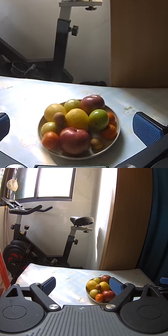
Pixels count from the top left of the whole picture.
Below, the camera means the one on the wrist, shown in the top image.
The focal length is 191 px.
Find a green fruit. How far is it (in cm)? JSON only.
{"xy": [98, 119], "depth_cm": 41.0}
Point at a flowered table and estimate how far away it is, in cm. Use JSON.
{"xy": [19, 102], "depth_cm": 57.9}
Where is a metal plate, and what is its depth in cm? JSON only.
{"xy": [105, 146], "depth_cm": 39.5}
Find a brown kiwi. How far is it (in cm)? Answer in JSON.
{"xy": [60, 117], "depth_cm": 42.3}
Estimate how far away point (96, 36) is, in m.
1.216
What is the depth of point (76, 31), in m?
0.915
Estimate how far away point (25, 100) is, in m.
0.588
